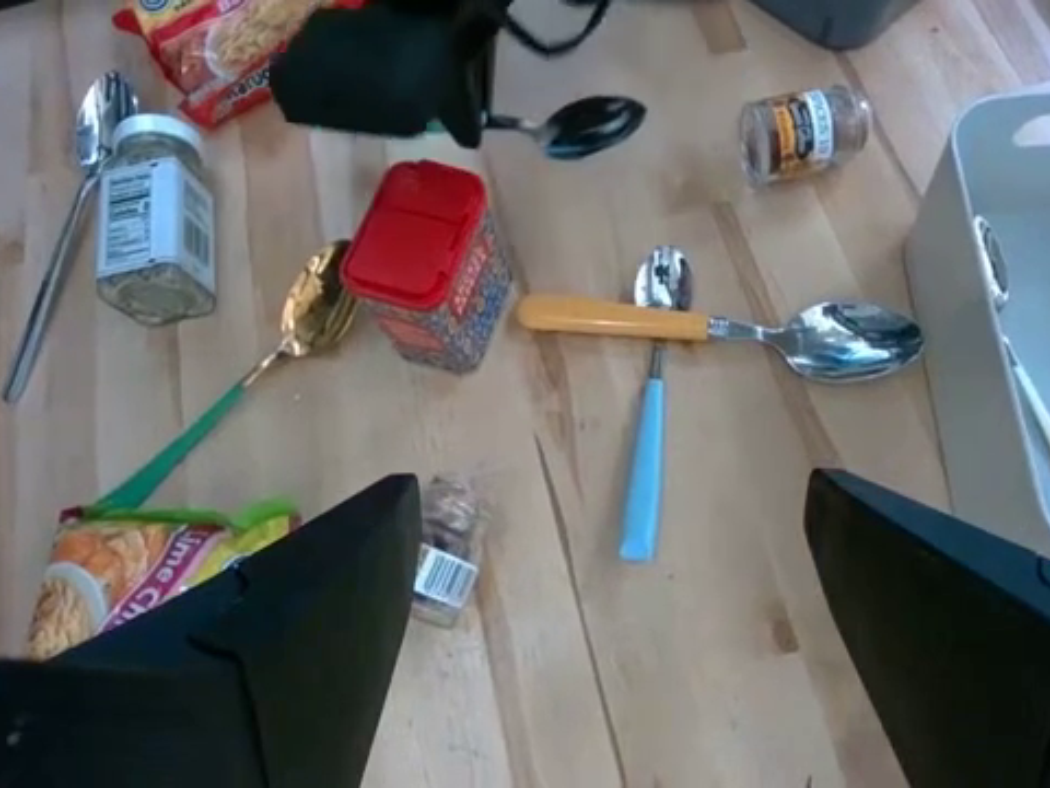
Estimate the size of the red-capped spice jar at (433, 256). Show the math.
Actual span ≈ 9.0 cm
Endpoints: (397, 350), (467, 173)
Span in pixels = √((467 - 397)² + (350 - 173)²) = 190 px
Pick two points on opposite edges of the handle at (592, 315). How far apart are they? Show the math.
Actual span ≈ 9.4 cm
Endpoints: (517, 310), (706, 324)
Span in pixels = √((706 - 517)² + (324 - 310)²) = 190 px
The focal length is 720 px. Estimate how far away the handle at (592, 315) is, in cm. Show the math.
Depth = focal length · actual span / span in pixels = 720 · 9.4 / 190 = 35.6 cm
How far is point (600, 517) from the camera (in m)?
0.33
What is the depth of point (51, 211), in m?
0.42
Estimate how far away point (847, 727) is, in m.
0.29
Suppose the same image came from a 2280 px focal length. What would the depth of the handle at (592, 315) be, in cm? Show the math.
Depth = focal length · actual span / span in pixels = 2280 · 9.4 / 190 = 112.8 cm
